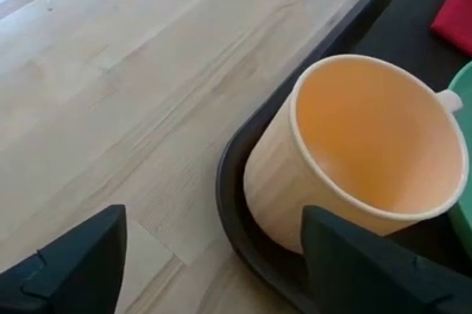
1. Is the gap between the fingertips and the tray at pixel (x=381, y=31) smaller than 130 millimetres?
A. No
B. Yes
A
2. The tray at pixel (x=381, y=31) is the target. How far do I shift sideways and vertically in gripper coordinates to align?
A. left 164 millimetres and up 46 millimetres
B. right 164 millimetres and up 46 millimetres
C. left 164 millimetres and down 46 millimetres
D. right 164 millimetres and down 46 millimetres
B
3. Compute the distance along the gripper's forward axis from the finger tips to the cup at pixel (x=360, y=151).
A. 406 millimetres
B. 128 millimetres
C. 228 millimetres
B
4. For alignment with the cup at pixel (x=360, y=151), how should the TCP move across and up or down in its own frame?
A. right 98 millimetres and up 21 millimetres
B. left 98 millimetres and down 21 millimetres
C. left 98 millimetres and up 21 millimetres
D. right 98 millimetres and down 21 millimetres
D
